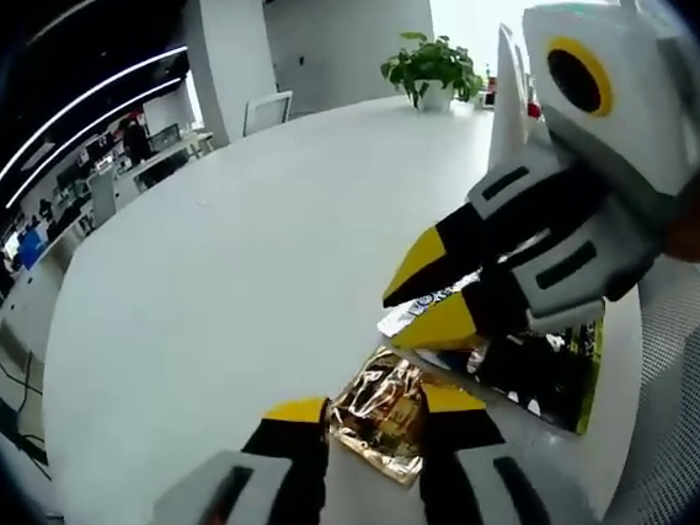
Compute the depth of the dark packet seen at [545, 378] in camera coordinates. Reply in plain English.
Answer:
Seen from the camera, the dark packet seen at [545, 378] lies at a depth of 11.4 cm.
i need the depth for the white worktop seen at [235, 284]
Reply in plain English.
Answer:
The depth at the white worktop seen at [235, 284] is 22.9 cm.
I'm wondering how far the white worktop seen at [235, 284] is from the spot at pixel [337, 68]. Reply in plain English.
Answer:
Measured point to point, the spot at pixel [337, 68] and the white worktop seen at [235, 284] are 313.2 cm apart.
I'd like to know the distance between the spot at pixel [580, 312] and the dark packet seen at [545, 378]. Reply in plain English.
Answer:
Taking depth into account, the spot at pixel [580, 312] and the dark packet seen at [545, 378] are 8.9 cm apart.
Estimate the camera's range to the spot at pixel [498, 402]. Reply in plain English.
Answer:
The range from the camera to the spot at pixel [498, 402] is 11.4 cm.
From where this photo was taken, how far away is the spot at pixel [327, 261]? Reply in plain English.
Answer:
The camera sees the spot at pixel [327, 261] at a depth of 23.3 cm.
